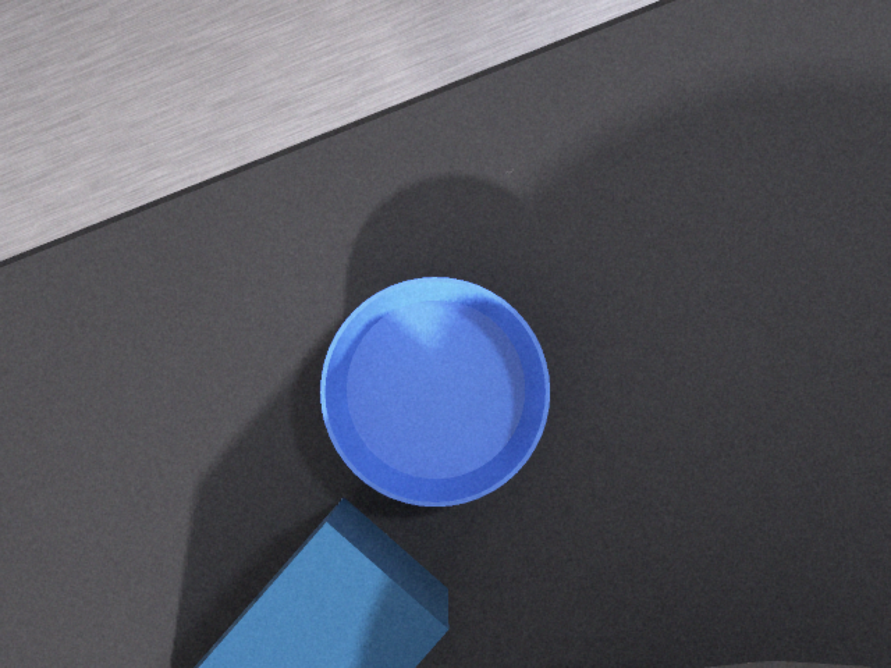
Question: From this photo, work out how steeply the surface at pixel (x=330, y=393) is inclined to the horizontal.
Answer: 76°

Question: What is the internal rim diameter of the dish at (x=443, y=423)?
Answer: 2.0 inches

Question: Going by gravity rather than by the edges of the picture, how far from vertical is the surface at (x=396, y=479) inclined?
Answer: 20°

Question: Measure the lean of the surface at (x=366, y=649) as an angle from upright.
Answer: 90°

